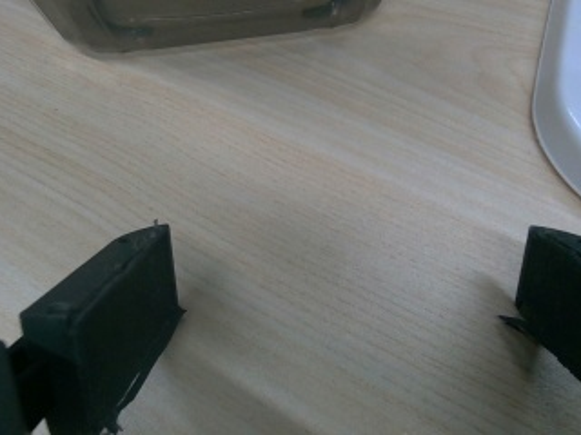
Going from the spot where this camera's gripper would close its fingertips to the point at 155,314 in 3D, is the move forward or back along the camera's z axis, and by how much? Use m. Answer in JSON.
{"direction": "back", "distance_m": 0.034}

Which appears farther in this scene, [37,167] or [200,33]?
[200,33]

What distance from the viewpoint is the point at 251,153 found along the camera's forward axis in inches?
4.86

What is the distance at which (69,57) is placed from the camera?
146 mm

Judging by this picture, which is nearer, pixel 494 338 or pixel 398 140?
pixel 494 338

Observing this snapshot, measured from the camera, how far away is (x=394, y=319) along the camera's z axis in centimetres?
9.7

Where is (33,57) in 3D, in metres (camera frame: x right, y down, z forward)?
(-0.093, -0.058, 0.147)

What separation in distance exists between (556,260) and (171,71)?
0.427 ft

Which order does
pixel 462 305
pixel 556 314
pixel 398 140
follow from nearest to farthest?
pixel 556 314
pixel 462 305
pixel 398 140

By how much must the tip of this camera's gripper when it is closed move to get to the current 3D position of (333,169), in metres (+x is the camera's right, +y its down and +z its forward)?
(-0.002, -0.023, 0.008)

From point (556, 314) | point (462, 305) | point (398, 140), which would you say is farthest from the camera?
point (398, 140)

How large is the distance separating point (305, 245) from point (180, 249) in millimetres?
34

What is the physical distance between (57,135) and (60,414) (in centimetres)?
9.9

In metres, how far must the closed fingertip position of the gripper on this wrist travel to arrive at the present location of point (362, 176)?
0.023

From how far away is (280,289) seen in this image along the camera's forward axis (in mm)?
103

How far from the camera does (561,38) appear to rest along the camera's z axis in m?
0.124

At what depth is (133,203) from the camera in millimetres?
116

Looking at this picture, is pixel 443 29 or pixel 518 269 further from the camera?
pixel 443 29

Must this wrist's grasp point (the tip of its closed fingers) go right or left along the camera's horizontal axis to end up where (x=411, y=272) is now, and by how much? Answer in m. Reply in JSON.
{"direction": "right", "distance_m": 0.017}

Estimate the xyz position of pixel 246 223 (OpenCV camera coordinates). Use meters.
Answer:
(-0.012, 0.002, 0.112)

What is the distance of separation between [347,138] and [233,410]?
0.083m

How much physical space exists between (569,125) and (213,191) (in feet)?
0.344

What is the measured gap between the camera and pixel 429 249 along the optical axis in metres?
0.106

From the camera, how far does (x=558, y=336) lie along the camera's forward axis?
76 millimetres

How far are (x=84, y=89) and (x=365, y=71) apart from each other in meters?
0.098

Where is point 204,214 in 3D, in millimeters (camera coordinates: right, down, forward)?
(-24, -1, 114)

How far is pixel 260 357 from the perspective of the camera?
95 mm
